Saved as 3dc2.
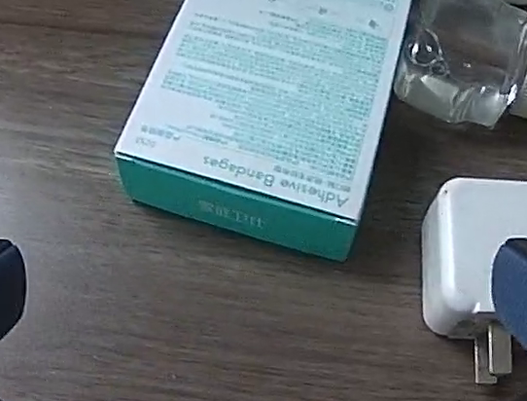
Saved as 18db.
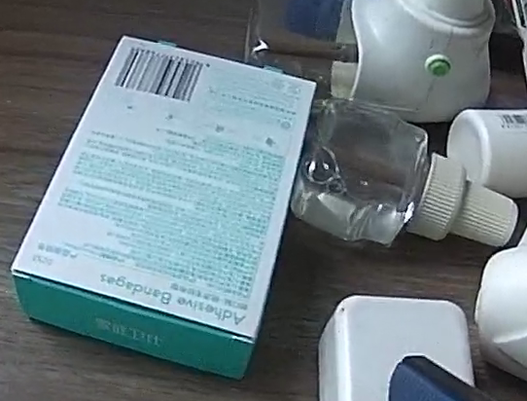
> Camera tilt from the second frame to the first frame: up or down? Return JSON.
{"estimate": "down"}
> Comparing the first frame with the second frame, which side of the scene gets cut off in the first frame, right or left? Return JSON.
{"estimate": "right"}
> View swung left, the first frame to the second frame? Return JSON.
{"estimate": "no"}
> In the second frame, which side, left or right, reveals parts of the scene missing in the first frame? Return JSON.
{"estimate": "right"}
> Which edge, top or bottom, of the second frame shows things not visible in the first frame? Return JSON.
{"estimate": "top"}
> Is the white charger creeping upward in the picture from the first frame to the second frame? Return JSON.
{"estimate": "no"}
